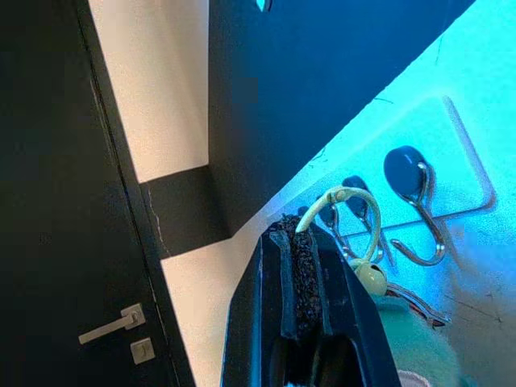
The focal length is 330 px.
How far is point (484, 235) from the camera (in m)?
0.098
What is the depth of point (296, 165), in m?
0.238
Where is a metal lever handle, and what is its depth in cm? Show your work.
Position in the image: (133, 318)
Opposite edges: (78, 338), (142, 312)
Apparent size = sqrt((142 - 78)^2 + (338 - 312)^2) = 69 px
Real size: about 16.8 cm
Distance = focal length * real size / apparent size = 330 * 16.8 / 69 = 80.3 cm
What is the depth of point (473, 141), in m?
0.094
